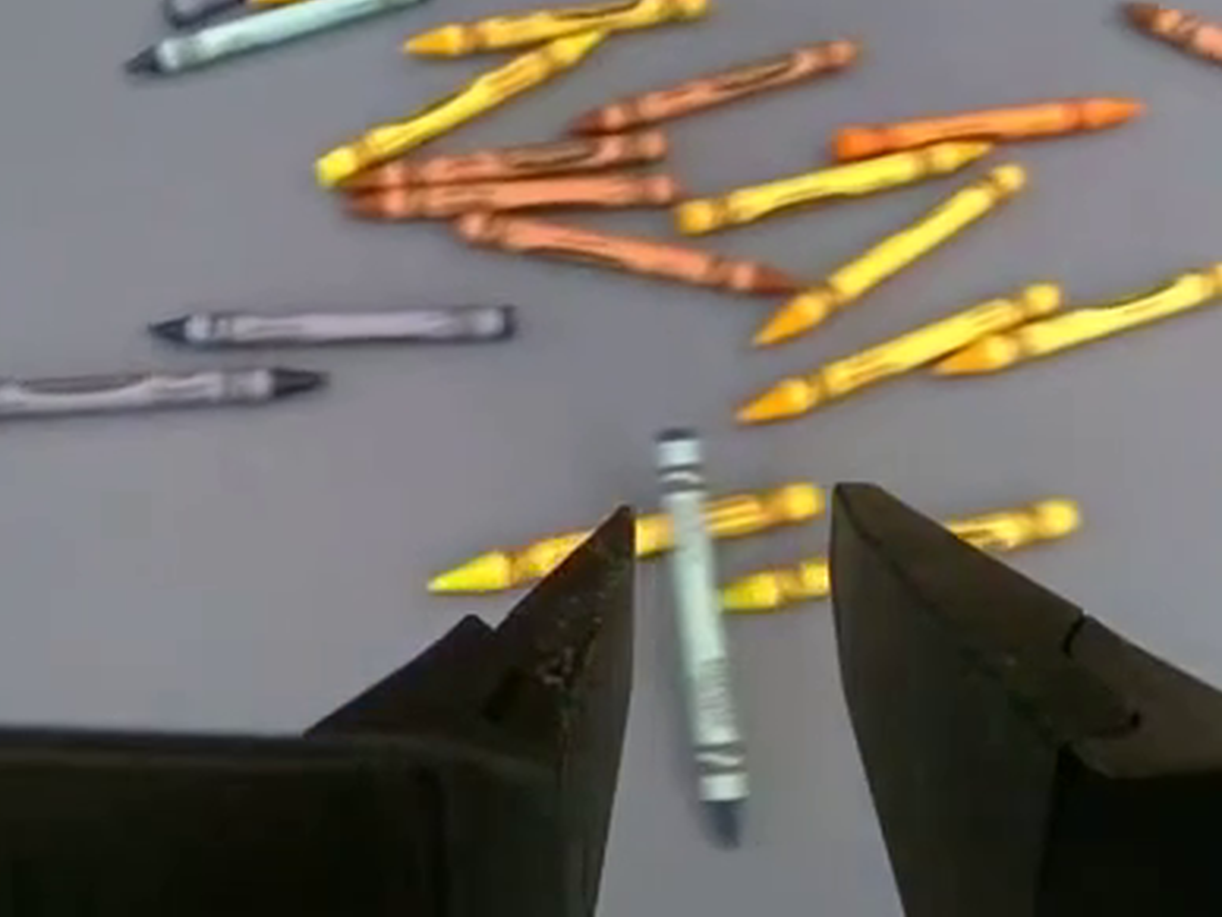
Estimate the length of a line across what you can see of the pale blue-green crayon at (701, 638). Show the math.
Actual span ≈ 9.0 cm
Edges: (673, 429), (730, 844)
Span in pixels = sqrt((730 - 673)^2 + (844 - 429)^2) = 419 px
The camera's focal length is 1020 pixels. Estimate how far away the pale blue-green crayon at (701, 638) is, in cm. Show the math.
Distance = focal length * actual span / span in pixels = 1020 * 9.0 / 419 = 21.9 cm
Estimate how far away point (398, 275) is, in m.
0.270
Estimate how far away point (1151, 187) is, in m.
0.292
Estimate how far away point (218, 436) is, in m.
0.249
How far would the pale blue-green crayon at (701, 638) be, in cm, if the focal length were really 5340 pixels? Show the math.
Distance = focal length * actual span / span in pixels = 5340 * 9.0 / 419 = 114.7 cm
